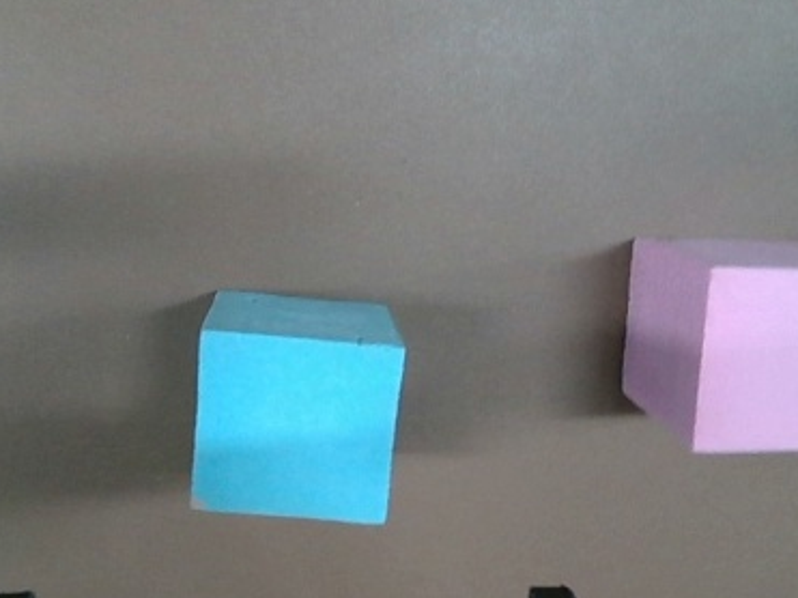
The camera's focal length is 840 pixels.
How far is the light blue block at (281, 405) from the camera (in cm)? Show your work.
Physical size ~ 6.0 cm
Endpoints: (198, 399), (397, 415)
Apparent size = sqrt((397 - 198)**2 + (415 - 399)**2) = 200 px
Depth = focal length * physical size / apparent size = 840 * 6.0 / 200 = 25.2 cm
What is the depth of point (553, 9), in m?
0.29
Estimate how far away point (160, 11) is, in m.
0.28
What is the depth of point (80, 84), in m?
0.28
